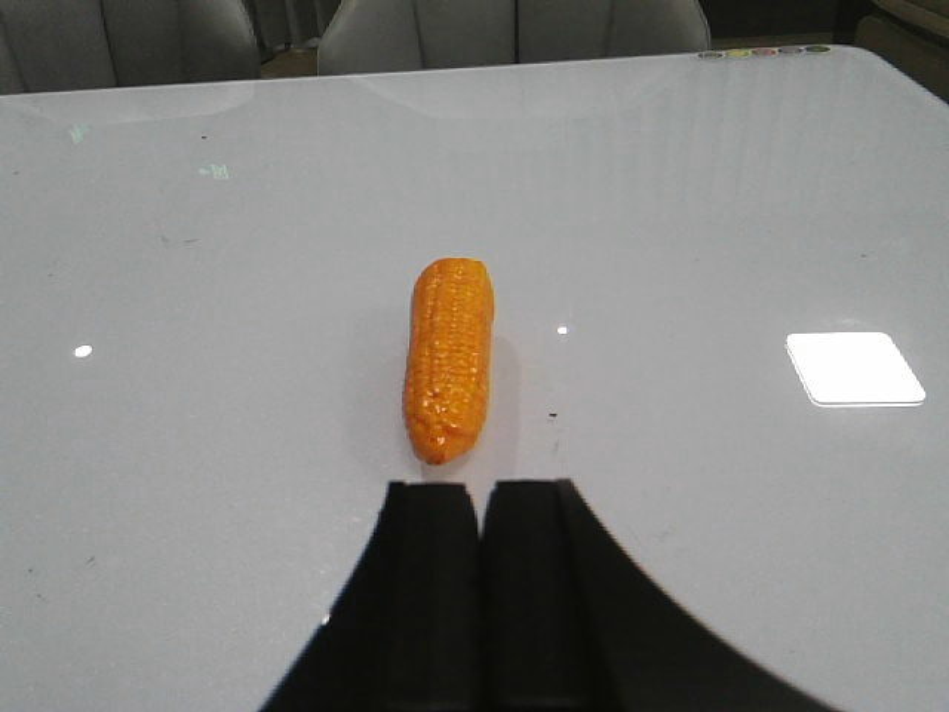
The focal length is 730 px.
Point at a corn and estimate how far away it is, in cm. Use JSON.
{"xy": [452, 297], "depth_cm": 36.2}
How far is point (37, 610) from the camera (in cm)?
28.2
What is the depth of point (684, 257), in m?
0.467
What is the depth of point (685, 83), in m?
0.751
